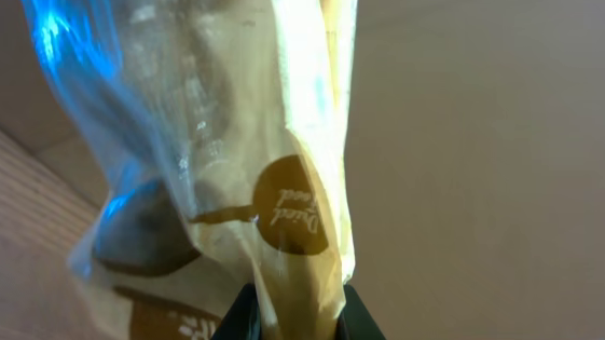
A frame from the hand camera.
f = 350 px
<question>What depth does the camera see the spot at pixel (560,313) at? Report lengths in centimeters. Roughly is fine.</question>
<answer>51</answer>
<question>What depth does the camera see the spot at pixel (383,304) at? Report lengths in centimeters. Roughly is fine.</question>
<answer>51</answer>
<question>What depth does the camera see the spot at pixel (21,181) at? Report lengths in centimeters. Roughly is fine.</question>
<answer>29</answer>
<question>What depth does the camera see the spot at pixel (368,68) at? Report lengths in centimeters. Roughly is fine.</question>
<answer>26</answer>
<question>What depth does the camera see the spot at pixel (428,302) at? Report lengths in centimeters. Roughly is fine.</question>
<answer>50</answer>
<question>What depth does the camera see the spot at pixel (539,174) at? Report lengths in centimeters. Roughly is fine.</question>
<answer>32</answer>
